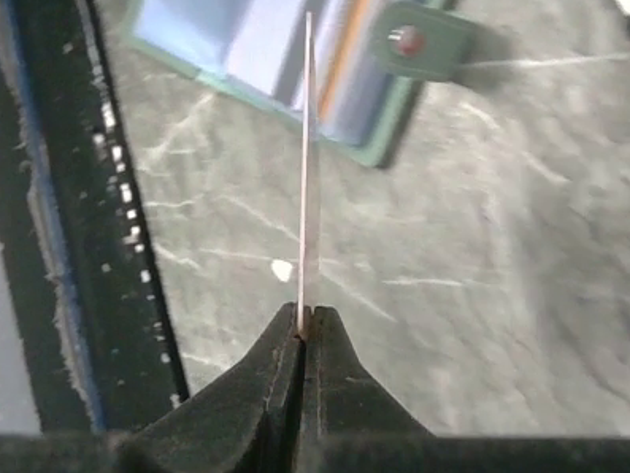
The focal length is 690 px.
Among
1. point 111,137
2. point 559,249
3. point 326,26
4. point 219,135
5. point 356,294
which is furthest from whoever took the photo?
point 111,137

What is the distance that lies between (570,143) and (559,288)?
4.7cm

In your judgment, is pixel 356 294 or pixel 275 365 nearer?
pixel 275 365

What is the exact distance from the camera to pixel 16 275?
15.65 inches

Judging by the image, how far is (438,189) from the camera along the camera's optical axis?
24.5 cm

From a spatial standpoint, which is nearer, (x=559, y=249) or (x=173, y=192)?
(x=559, y=249)

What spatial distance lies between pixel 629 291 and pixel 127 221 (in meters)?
0.234

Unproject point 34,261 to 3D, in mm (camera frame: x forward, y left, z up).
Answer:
(385, 155, -14)

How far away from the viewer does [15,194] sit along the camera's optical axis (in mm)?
393

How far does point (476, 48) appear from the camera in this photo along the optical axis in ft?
0.768

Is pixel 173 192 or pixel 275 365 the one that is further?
pixel 173 192

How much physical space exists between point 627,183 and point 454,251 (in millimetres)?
62

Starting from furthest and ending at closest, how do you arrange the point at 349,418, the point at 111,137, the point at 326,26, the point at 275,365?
the point at 111,137, the point at 326,26, the point at 275,365, the point at 349,418

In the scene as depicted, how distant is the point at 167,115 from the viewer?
1.067ft

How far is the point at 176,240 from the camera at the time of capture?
32.5cm

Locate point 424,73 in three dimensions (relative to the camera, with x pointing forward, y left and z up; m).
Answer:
(0.232, -0.037, 0.055)

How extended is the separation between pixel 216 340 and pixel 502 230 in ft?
0.471

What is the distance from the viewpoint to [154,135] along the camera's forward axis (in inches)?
13.02

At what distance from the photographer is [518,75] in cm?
22.6

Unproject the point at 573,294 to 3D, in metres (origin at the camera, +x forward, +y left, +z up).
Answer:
(0.219, -0.083, -0.019)

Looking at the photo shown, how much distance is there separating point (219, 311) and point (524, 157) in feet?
0.502

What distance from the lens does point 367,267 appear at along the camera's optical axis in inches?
10.41

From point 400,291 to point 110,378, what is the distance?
17.8 cm
